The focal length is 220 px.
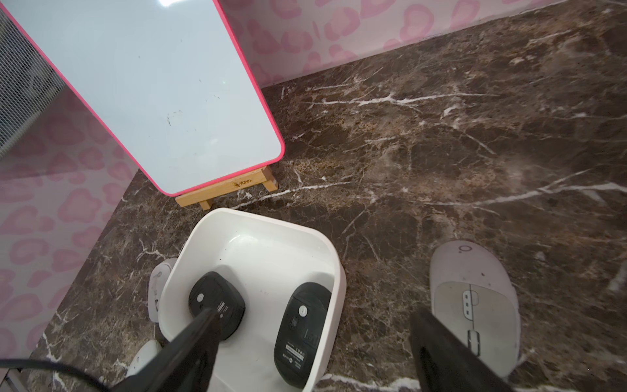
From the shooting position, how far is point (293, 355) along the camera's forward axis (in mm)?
234

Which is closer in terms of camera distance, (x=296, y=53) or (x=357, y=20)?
(x=357, y=20)

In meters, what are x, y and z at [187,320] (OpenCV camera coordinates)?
(-0.170, 0.159, 0.301)

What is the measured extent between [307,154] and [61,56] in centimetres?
37.2

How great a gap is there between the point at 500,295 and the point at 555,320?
0.059m

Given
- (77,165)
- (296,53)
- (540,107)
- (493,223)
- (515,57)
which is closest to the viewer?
(493,223)

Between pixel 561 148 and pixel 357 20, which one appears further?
pixel 357 20

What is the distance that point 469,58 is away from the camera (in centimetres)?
34.1

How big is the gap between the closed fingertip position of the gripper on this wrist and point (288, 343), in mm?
179

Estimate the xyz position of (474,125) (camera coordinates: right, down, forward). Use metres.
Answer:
(0.218, -0.089, 0.293)

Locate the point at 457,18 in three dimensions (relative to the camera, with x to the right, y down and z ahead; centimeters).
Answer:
(26.3, -29.8, 39.3)

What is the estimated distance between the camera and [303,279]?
0.975 feet

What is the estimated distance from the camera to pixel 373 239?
0.282 m

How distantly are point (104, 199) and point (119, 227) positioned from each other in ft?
0.427

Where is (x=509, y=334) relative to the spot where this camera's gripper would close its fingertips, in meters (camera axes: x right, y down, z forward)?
(0.156, 0.051, 0.077)

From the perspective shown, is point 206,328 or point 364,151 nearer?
point 206,328

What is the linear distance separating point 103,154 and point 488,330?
2.920 feet

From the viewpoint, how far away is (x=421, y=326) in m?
0.083

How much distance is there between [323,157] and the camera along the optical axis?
0.378m

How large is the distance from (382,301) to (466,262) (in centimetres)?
9.4

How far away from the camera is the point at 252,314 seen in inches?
12.04

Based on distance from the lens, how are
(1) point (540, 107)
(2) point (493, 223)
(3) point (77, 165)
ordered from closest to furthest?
1. (2) point (493, 223)
2. (1) point (540, 107)
3. (3) point (77, 165)

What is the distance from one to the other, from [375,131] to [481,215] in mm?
184

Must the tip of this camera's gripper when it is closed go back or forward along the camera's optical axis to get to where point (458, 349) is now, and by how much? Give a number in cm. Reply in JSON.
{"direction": "back", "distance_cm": 2.7}

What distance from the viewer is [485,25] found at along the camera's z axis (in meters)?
0.356

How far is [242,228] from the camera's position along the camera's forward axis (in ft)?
1.190

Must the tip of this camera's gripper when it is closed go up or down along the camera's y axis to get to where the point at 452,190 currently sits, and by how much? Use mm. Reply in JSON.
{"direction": "up", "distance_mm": 58}
